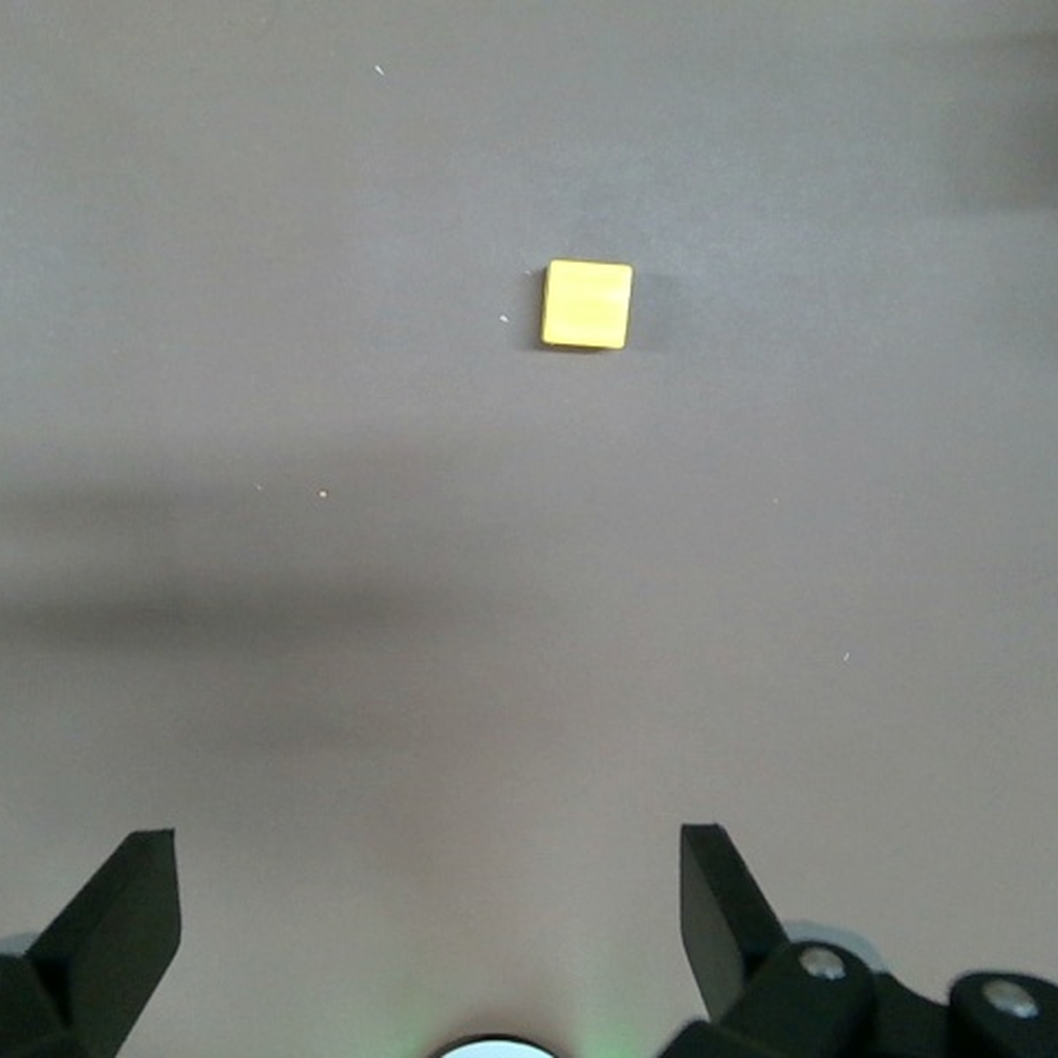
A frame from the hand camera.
Can you tell whether the yellow block is broader than 10cm?

no

